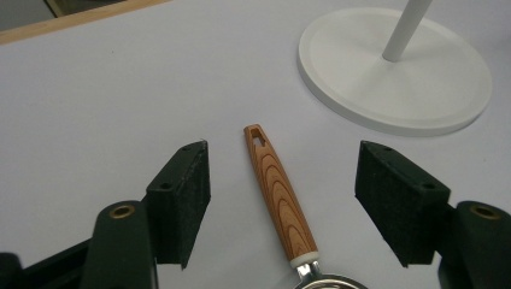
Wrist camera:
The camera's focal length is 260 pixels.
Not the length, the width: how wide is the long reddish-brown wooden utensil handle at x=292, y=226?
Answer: 2.1 centimeters.
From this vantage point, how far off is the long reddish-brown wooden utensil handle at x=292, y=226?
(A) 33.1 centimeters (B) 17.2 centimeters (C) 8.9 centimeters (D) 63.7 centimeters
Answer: B
